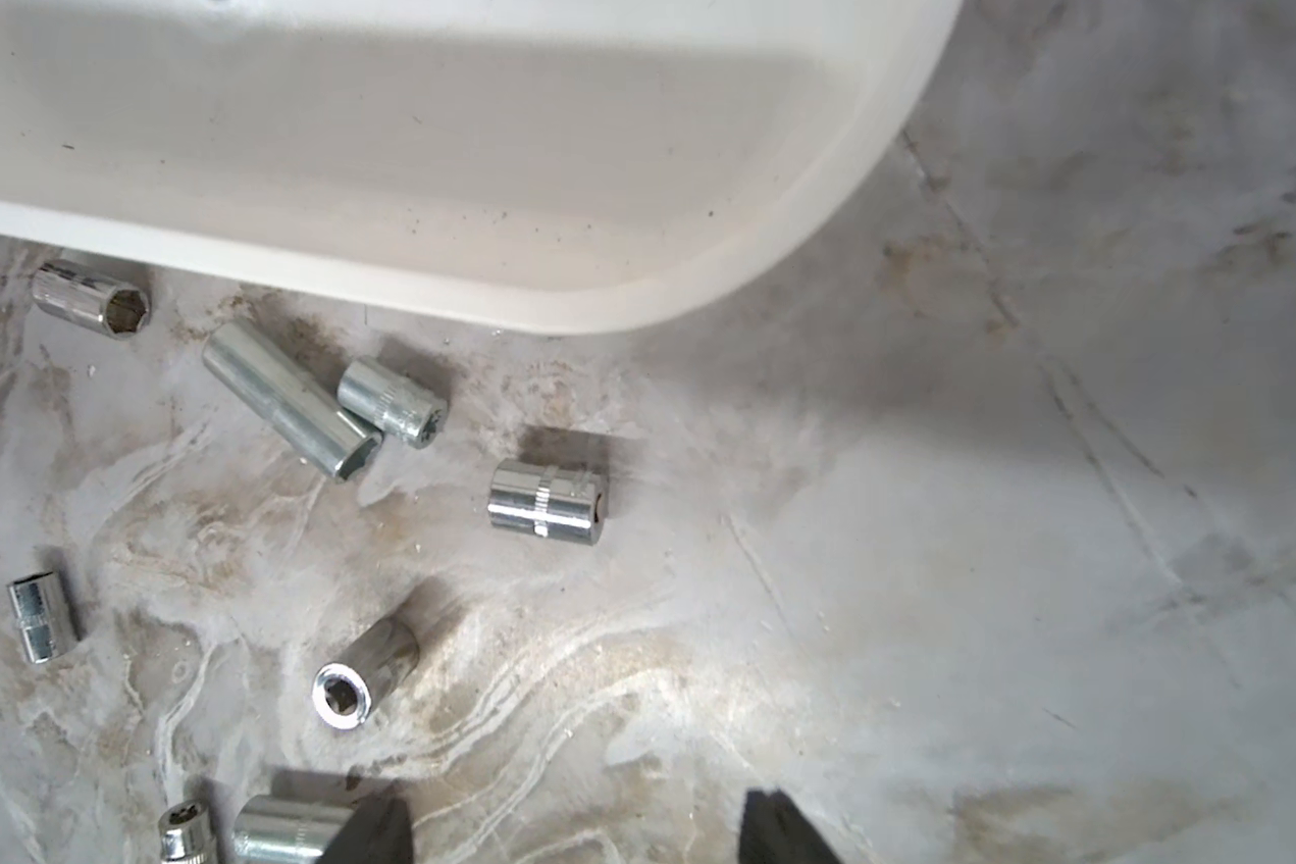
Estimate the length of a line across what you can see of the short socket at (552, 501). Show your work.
Real size ≈ 2.8 cm
Edge pixels: (488, 491), (601, 510)
Apparent size = √((601 − 488)² + (510 − 491)²) = 115 px
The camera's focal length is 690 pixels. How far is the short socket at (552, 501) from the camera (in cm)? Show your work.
Depth = focal length × real size ÷ apparent size = 690 × 2.8 ÷ 115 = 16.8 cm
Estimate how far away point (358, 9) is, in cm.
16.3
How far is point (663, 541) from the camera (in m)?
0.169
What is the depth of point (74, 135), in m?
0.189
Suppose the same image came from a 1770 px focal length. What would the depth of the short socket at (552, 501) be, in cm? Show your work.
Depth = focal length × real size ÷ apparent size = 1770 × 2.8 ÷ 115 = 43.1 cm
